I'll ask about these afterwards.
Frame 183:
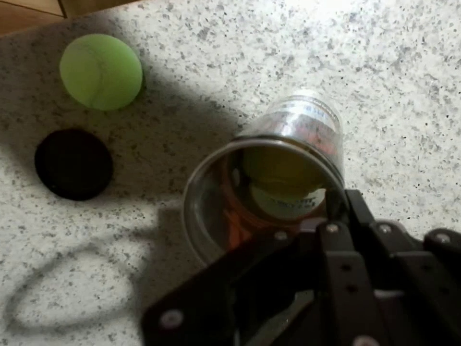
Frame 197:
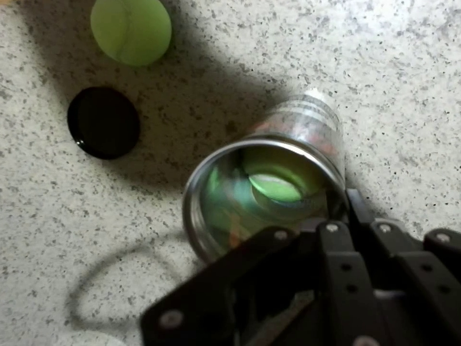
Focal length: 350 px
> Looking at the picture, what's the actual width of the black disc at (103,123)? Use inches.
The black disc at (103,123): about 3.1 inches.
